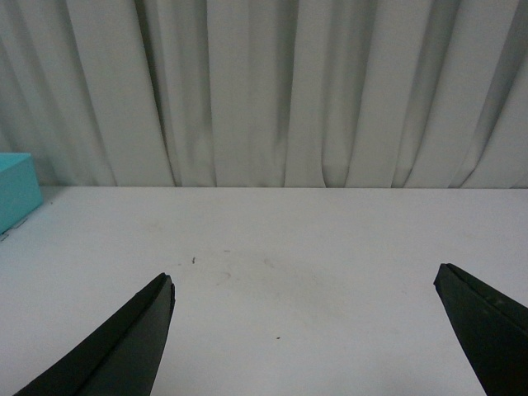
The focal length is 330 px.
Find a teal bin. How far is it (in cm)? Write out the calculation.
Location: (21, 197)
Endpoints: (21, 153), (21, 219)
Size in the image = 219 - 153 = 66 px
Actual size ≈ 11.7 cm
Distance from the camera = focal length × actual size / size in the image = 330 × 11.7 / 66 = 58.5 cm
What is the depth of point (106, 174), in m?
0.66
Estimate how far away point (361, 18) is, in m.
0.51
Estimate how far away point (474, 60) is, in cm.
52.0
